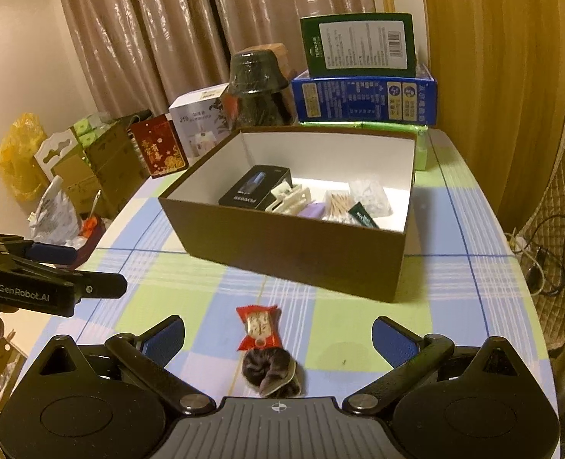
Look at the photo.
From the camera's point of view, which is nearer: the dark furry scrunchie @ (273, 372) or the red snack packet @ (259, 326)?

The dark furry scrunchie.

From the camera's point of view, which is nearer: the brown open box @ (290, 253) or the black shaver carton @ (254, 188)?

The brown open box.

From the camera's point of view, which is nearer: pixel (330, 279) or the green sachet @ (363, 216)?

Pixel (330, 279).

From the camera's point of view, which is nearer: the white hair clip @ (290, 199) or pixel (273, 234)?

Pixel (273, 234).

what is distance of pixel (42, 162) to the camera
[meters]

1.093 m.

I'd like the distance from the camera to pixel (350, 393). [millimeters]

258 mm.

